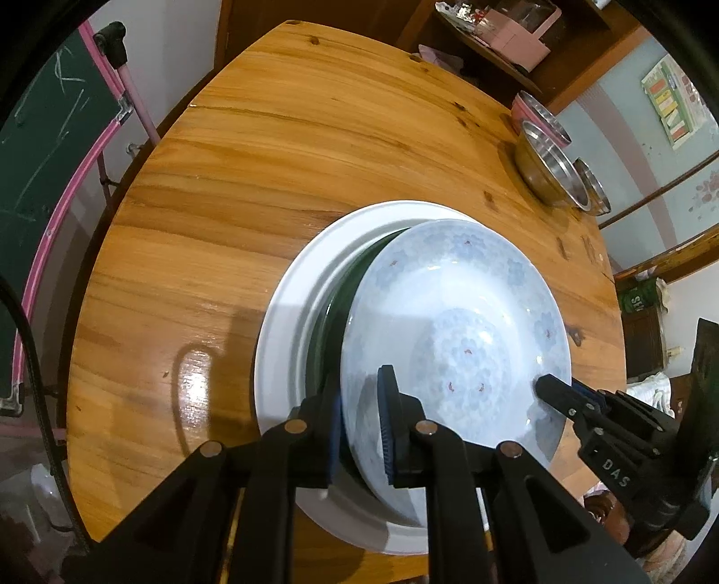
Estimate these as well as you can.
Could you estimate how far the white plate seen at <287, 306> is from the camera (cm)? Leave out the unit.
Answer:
12.3
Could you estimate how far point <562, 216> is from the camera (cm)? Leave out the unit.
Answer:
30.2
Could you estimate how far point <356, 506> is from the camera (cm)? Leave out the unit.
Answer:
10.8
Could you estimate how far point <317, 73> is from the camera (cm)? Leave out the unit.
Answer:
21.2
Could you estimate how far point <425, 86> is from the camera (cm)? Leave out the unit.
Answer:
27.5
